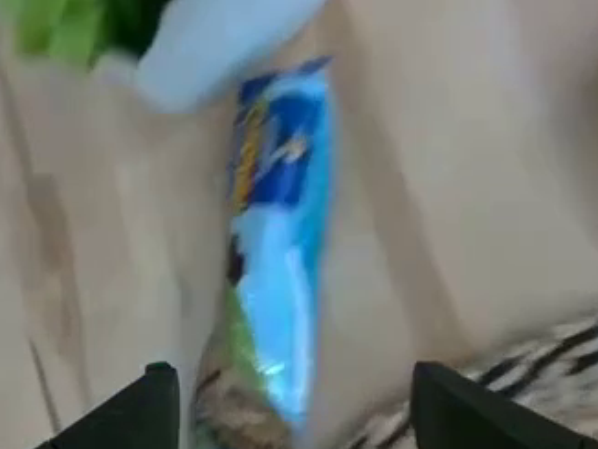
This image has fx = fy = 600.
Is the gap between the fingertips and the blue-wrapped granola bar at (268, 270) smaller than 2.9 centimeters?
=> Nope
